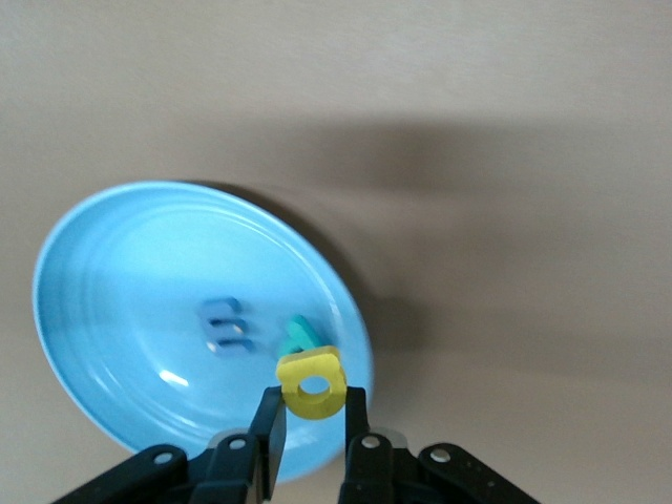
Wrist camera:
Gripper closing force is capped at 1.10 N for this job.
Is the distance from the camera to the blue plate at column 116, row 273 greater than the distance to the point at column 447, row 81? Answer yes or no. Answer: Yes
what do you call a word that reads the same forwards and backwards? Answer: a palindrome
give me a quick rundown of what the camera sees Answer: A round blue dish sits on a plain beige surface with a few small colored letter-like pieces in or over it. Two black gripper fingers reach in from the bottom edge with a yellow ring-shaped piece between their tips. A soft shadow falls across the surface to the right.
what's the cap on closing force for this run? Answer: The closing force is capped at 1.10 N.
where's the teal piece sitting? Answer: It's in the blue dish, next to the yellow piece.
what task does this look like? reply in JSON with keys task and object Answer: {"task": "picking up or placing a small piece at a dish", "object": "yellow ring-shaped piece"}
